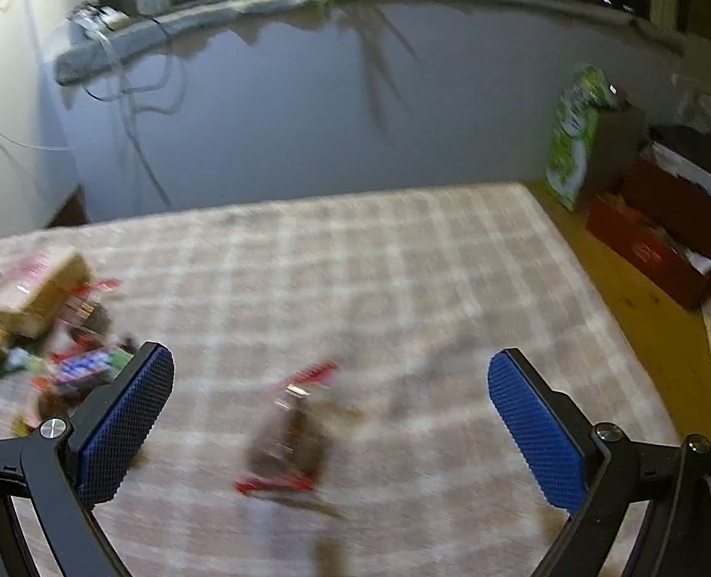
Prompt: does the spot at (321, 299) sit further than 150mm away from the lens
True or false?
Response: True

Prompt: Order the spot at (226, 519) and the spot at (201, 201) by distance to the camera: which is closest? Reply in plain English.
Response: I'd say the spot at (226, 519).

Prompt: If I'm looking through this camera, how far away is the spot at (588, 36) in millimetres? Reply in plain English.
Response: Its depth is about 564mm.

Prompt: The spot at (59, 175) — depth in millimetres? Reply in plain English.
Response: Somewhere near 632mm.

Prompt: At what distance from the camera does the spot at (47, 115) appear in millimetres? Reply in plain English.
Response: Close to 558mm.

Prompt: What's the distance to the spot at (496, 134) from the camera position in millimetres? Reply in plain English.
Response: I'd say 732mm.

